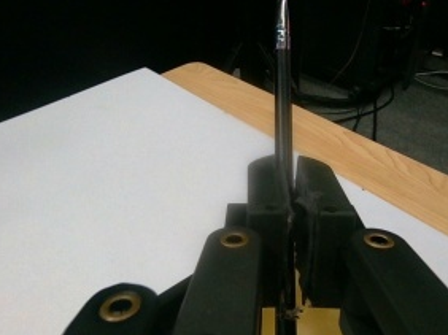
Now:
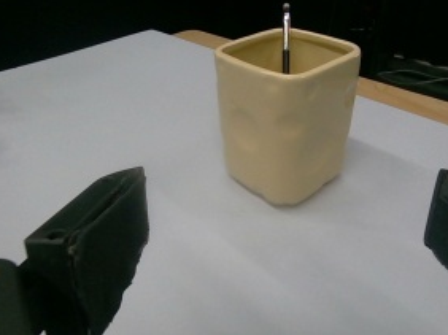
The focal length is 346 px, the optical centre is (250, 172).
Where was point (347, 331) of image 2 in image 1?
out of view
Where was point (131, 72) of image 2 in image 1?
[102, 149]
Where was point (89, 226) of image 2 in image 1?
on the gripper
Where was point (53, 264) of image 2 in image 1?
on the gripper
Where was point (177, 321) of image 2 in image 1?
out of view
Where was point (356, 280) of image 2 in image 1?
out of view
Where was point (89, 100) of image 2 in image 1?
[37, 207]
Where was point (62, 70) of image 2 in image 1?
[20, 142]
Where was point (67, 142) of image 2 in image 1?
out of view
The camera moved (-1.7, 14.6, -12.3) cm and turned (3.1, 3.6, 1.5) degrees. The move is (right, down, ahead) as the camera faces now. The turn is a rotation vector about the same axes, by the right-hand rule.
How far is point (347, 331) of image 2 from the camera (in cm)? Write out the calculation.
Match in image 1: out of view, so can't triangulate
Estimated depth: about 19.4 cm
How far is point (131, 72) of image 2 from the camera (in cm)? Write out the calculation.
Match in image 1: (102, 149)
Lens distortion: small
Corrected for the turn = (102, 149) rotated by (-3.1, -3.6, -1.5) degrees = (76, 172)
Disparity in y = 172 - 72 = 100 px
Pixels from centre = 172 - 172 = 0 px
Depth = (focal length * move down - pixels from centre * move ahead) / disparity = (346 * 14.6 - 0 * (-12.3)) / 100 = (5051.6 - 0) / 100 = 5051.6 / 100 = 50.5 cm
